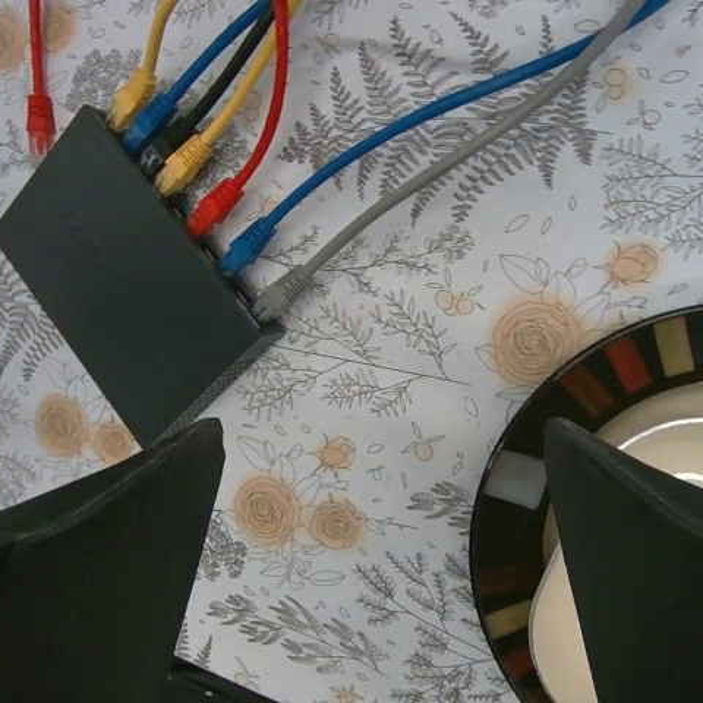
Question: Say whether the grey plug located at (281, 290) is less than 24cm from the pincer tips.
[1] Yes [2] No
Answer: [1]

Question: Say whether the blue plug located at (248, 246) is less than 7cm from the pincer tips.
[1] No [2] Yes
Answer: [1]

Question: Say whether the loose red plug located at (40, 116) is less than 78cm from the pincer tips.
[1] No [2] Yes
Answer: [2]

